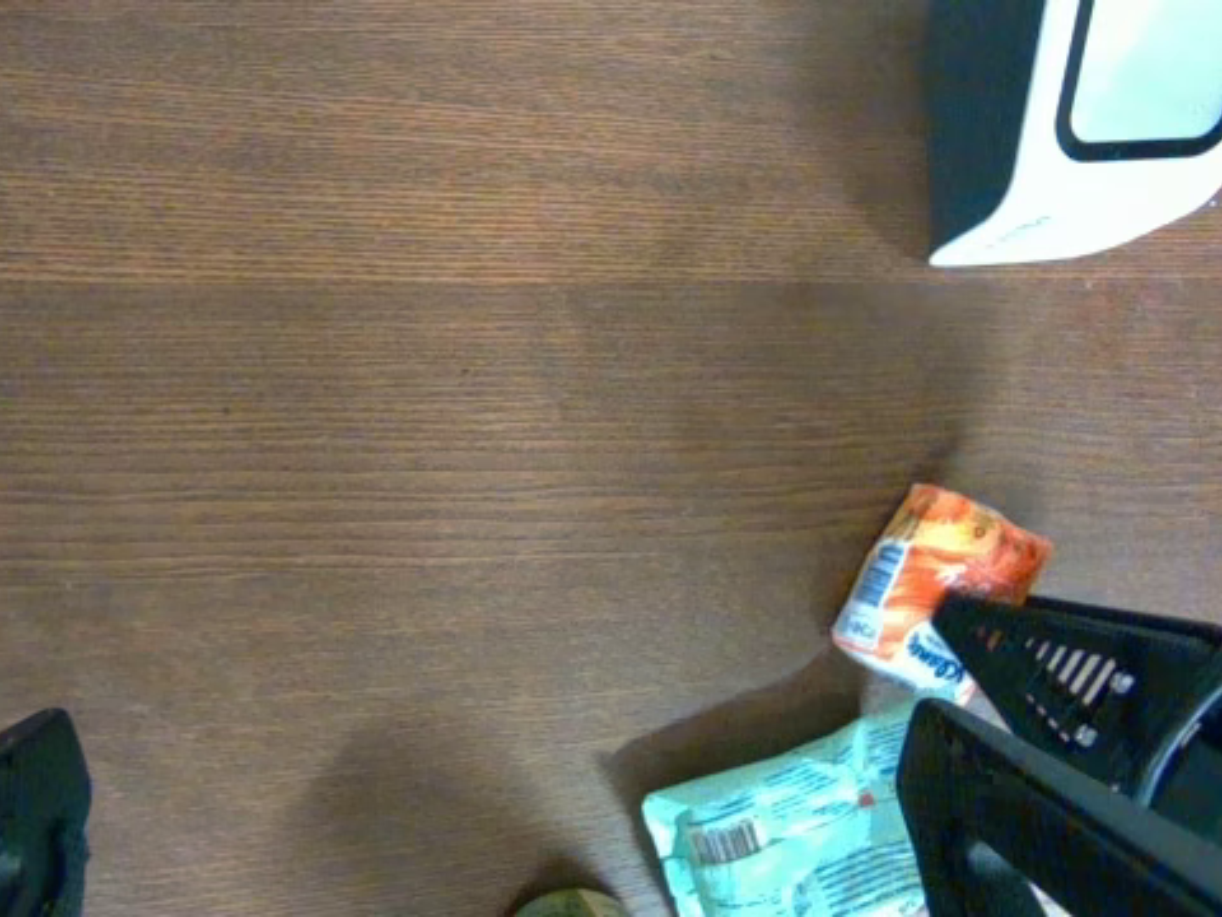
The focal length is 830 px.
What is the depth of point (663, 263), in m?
0.322
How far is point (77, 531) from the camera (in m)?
0.286
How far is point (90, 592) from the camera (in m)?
0.287
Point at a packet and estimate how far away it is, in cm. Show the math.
Location: (950, 546)
Opposite edges: (892, 674), (985, 508)
Size in pixels = √((985 - 892)² + (674 - 508)²) = 190 px
Physical size ≈ 7.4 cm
Depth = focal length · physical size / size in pixels = 830 · 7.4 / 190 = 32.3 cm
